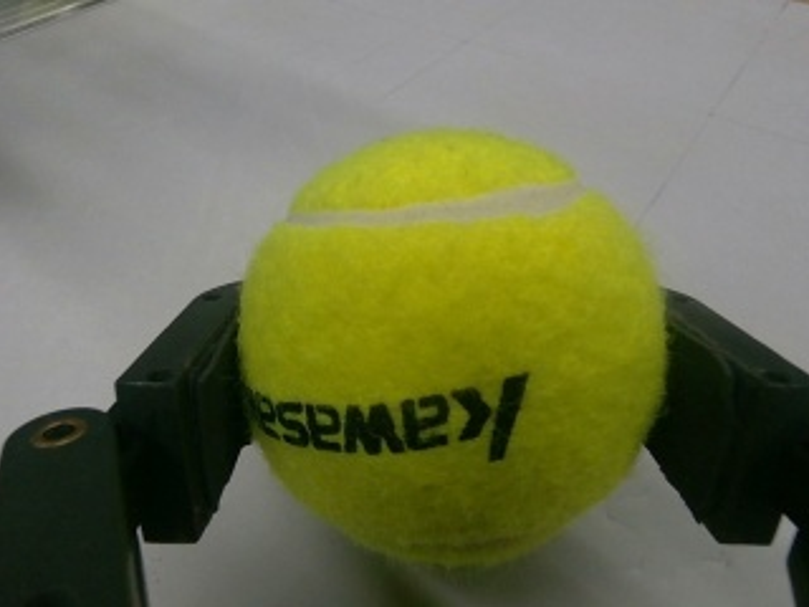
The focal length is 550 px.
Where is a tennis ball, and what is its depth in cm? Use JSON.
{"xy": [451, 342], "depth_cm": 5.1}
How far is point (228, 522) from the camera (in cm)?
11.9
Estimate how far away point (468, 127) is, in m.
0.222
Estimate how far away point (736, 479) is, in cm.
6.7
